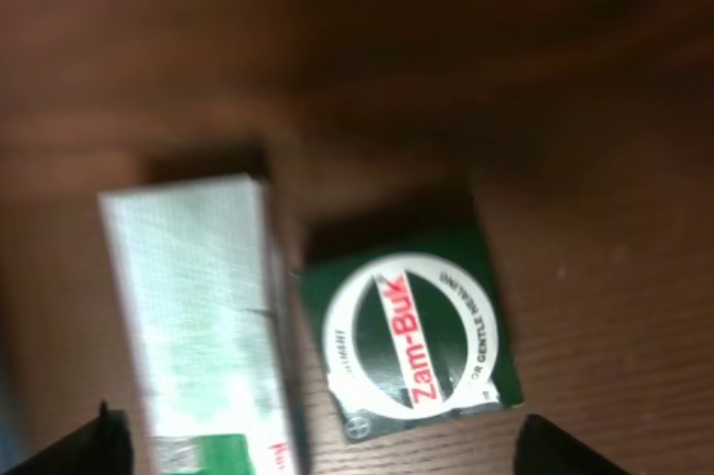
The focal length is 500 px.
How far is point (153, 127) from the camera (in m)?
0.182
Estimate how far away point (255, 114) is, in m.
0.179
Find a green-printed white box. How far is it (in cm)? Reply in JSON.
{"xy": [191, 241], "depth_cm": 16.0}
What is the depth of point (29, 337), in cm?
19.8
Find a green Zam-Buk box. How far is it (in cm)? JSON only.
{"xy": [399, 299], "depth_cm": 16.0}
